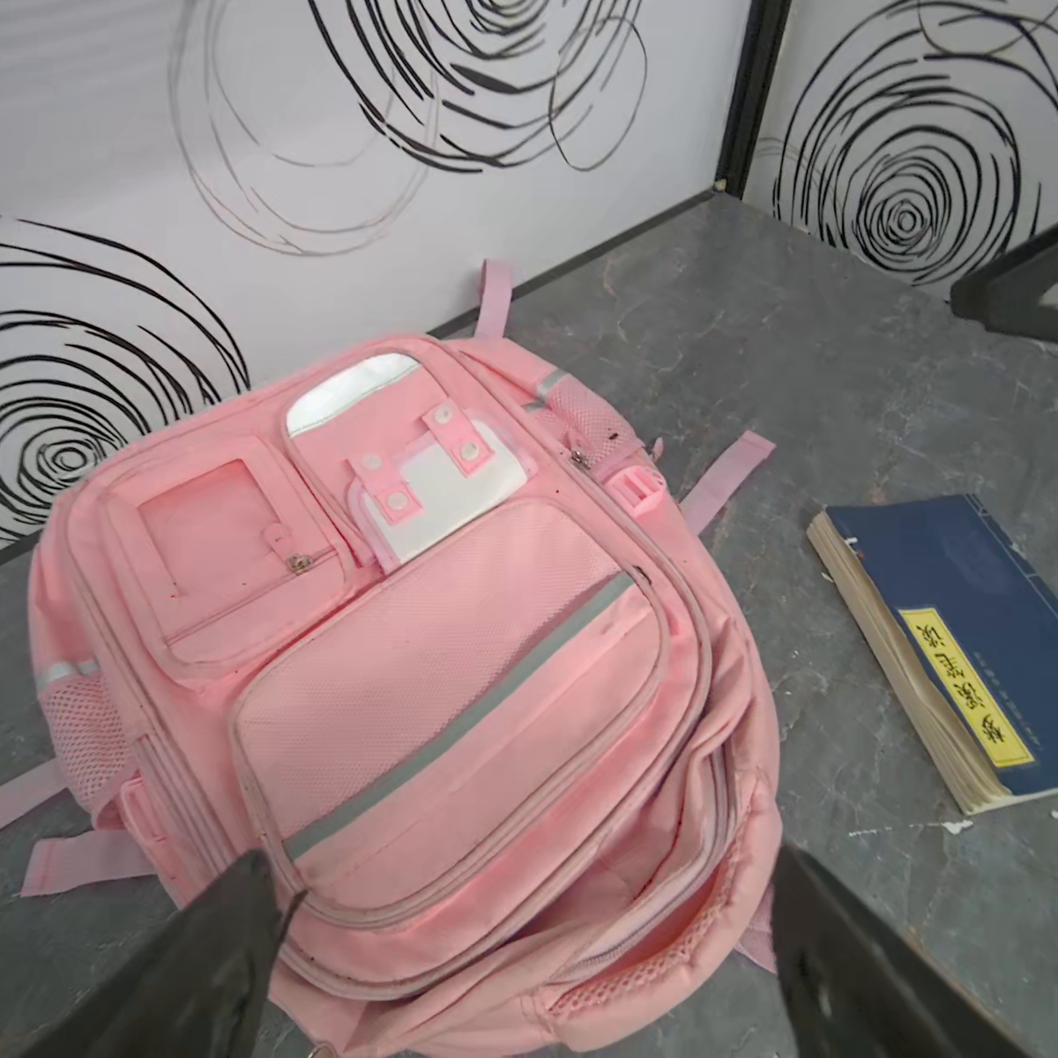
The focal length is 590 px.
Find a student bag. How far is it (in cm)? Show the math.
Position in the image: (419, 659)
Edge pixels: (147, 856), (721, 575)
Apparent size = √((721 − 147)² + (856 − 575)²) = 639 px
Physical size ≈ 33.5 cm
Depth = focal length × physical size / apparent size = 590 × 33.5 / 639 = 30.9 cm
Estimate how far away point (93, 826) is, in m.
0.302
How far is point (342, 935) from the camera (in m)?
0.253
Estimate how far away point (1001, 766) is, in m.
0.311
